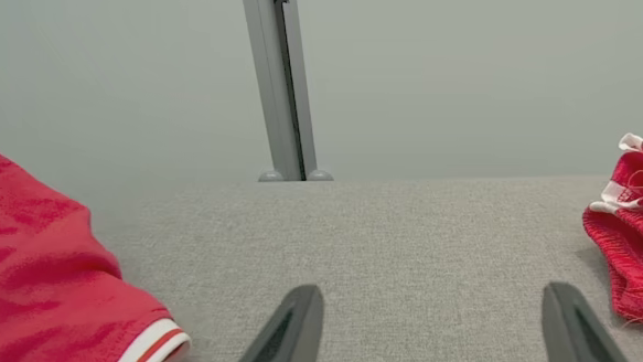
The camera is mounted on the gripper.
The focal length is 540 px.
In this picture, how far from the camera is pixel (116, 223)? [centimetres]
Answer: 42.5 cm
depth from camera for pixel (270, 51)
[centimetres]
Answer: 78.4 cm
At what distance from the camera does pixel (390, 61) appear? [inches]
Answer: 30.0 in
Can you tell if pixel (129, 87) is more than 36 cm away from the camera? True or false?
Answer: true
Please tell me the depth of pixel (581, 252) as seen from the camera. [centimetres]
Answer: 32.1 cm
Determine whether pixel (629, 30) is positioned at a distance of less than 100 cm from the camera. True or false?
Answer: true
